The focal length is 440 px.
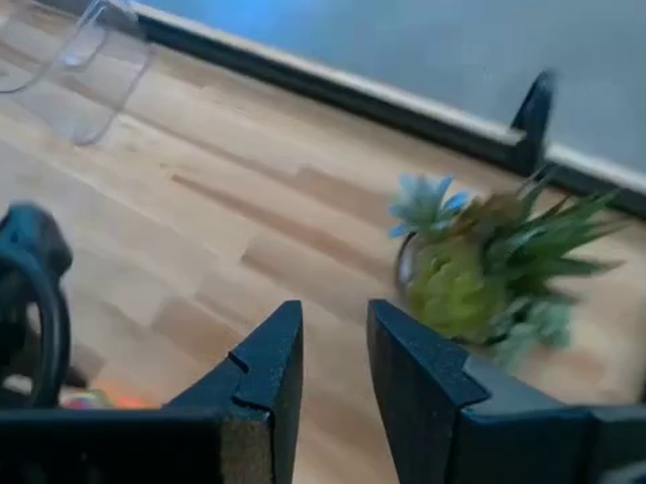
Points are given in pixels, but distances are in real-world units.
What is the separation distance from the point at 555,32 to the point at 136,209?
1575 millimetres

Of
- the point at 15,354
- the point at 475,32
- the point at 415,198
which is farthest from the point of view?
the point at 475,32

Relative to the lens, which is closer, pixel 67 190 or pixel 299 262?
pixel 299 262

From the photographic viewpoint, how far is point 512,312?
0.30 metres

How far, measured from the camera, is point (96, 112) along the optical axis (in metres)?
0.48

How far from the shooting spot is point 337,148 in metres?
0.43

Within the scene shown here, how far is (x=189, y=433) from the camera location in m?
0.03

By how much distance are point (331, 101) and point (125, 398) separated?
0.34 m

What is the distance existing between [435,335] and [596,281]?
0.35m

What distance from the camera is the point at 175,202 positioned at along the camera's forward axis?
0.43m

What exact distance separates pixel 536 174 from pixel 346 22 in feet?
4.65

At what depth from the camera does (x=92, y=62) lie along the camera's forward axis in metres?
0.50

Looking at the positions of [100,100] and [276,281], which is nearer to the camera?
[276,281]

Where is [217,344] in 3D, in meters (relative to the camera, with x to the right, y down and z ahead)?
(-0.094, 0.091, 0.381)

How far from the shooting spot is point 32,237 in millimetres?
194

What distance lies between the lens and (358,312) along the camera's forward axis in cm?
37.8

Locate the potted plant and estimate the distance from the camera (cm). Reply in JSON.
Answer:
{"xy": [478, 274], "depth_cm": 29.5}

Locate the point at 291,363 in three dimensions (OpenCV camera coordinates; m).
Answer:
(-0.006, 0.021, 0.075)
